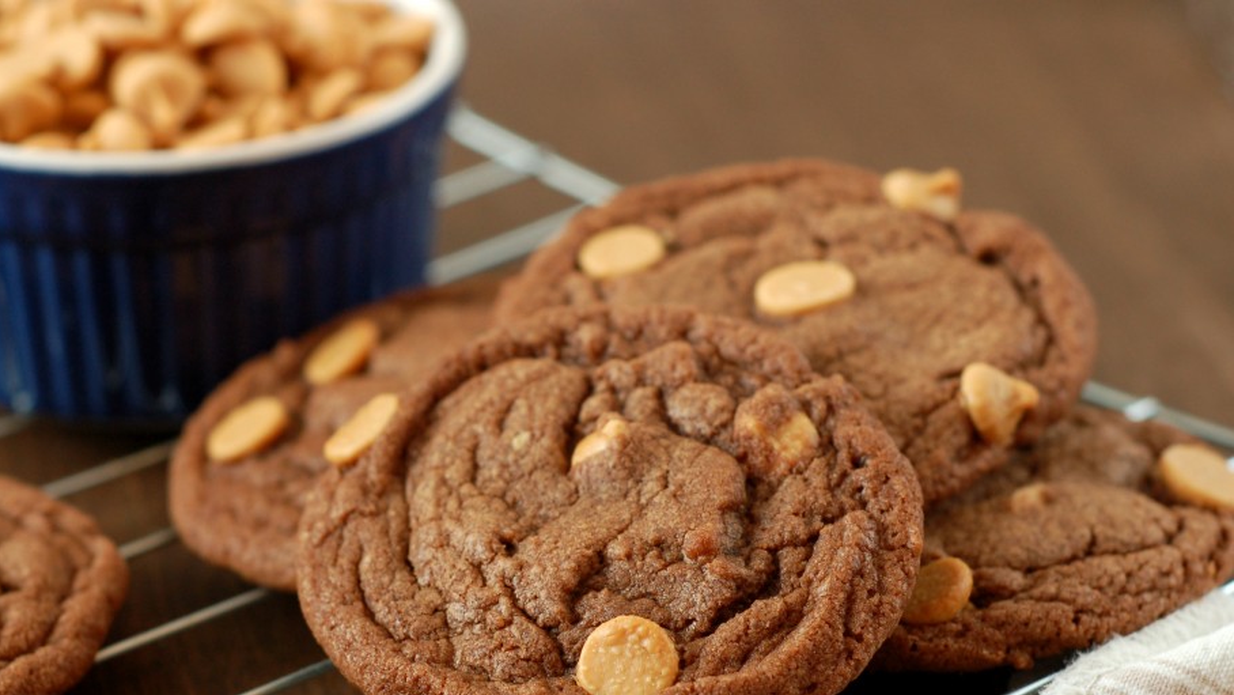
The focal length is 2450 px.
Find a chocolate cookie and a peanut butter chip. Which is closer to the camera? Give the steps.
Chocolate cookie: at (613, 540), depth ≈ 28.6 cm
Peanut butter chip: at (803, 287), depth ≈ 32.0 cm
Depths: 28.6 < 32.0
Closer: chocolate cookie
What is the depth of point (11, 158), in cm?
34.1
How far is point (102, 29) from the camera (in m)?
0.354
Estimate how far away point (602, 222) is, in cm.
34.1
